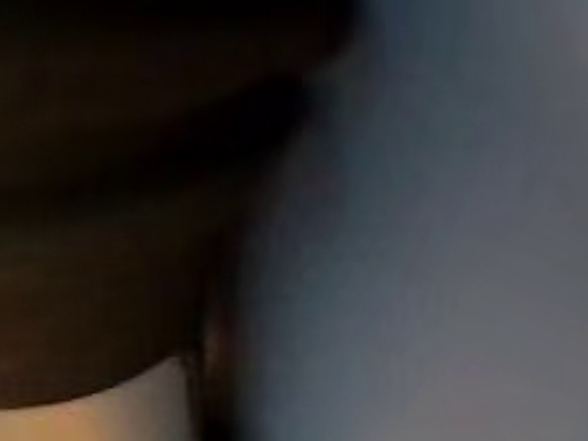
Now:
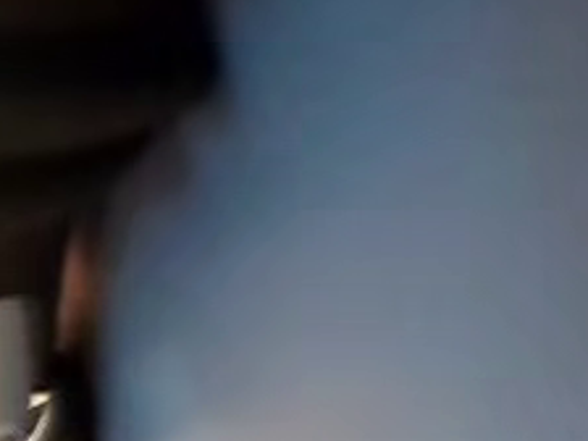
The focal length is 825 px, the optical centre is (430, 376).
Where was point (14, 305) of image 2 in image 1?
on the gripper
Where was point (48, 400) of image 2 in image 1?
on the gripper
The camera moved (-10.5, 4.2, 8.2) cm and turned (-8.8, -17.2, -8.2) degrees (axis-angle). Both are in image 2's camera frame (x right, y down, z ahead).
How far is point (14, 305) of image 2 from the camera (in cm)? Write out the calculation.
Match in image 1: it moves with the camera, so can't triangulate
Depth ≈ 9.4 cm
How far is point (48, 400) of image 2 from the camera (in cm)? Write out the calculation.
Match in image 1: it moves with the camera, so can't triangulate
Depth ≈ 10.8 cm
